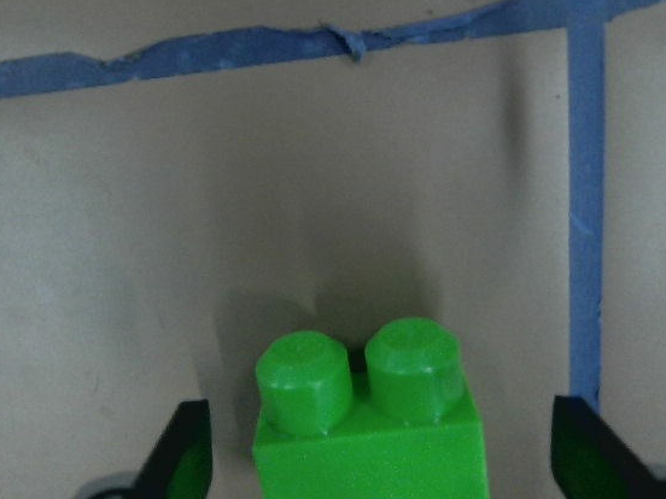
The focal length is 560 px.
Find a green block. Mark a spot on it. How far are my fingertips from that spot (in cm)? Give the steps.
Where the fingertips would meet: at (377, 411), depth: about 16.0 cm
Green block: at (395, 432), depth: about 14.9 cm
Ahead = object depth - fingertip depth = 14.9 - 16.0 = -1.1 cm
Right of the fingertips: about 0.4 cm
Down from the fingertips: about 0.2 cm
Total distance = sqrt(ahead^2 + right^2 + down^2) = sqrt((-1.1)^2 + 0.4^2 + 0.2^2) = 1.2 cm
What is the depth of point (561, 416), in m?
0.14
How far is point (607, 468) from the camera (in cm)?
11.4
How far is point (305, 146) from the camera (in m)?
0.16
